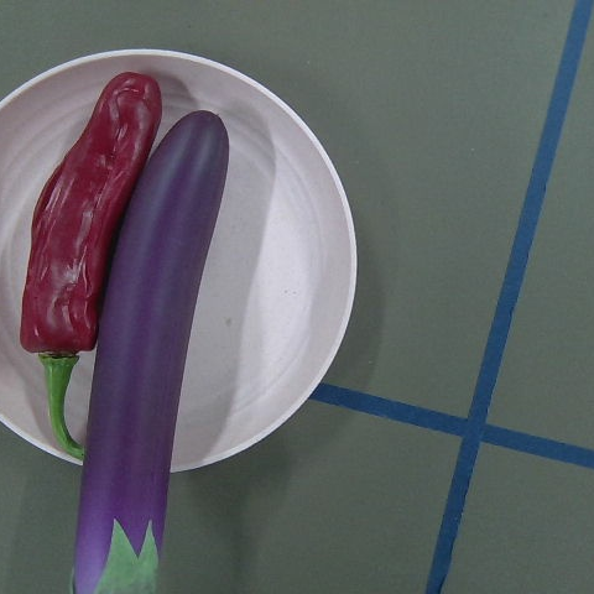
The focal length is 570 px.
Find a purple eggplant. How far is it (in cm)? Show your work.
Pixel: (175, 203)
Opposite edges: (98, 345), (185, 360)
Size in pixels = √((185 − 98)² + (360 − 345)²) = 88 px
Actual size ≈ 3.8 cm
Depth = focal length × actual size / size in pixels = 570 × 3.8 / 88 = 24.6 cm
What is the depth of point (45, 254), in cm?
25.2
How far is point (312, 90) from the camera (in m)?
0.299
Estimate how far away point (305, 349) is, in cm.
28.7
